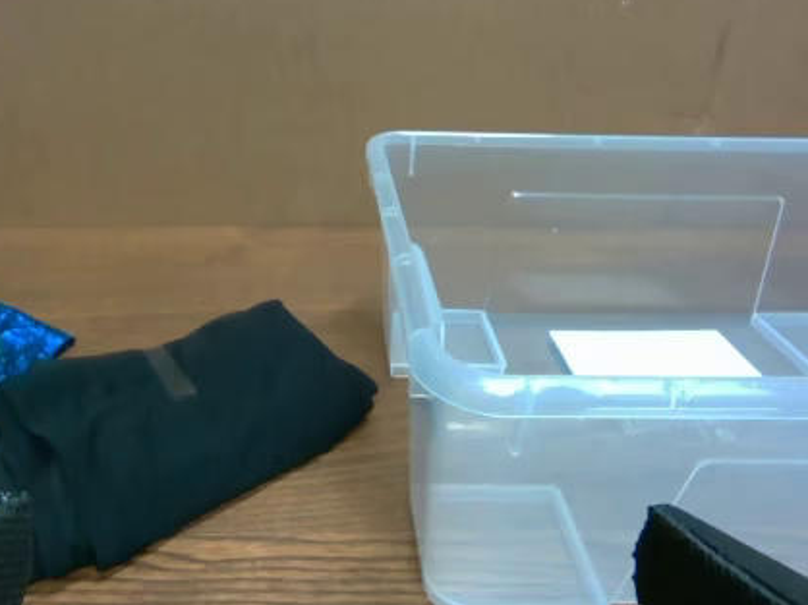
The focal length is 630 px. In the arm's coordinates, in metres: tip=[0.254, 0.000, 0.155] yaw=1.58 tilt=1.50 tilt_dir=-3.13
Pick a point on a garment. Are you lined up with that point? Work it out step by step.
Garment: at (138, 433)
Spot straight below the gripper: below the image
Offset right in the image ≈ -0.092 m
Offset up in the image ≈ 0.172 m
Image right, in the arm's axes = (cos(yaw), sin(yaw)) = (cos(1.58), sin(1.58)) = (-0.009, 1.000)
Image up, in the arm's axes = (-sin(yaw), cos(yaw)) = (-1.000, -0.009)
Move = offset right * image right + offset up * image up = -0.092 * (-0.009, 1.000) + 0.172 * (-1.000, -0.009) = (-0.171, -0.094) m
New position = tip + move = (0.254, 0.000) + (-0.171, -0.094) = (0.083, -0.094) m
Length of the move = sqrt((-0.171)^2 + (-0.094)^2) = 0.195 m
Lined up (within 0.02 m)? 0.195 >= 0.02, so no
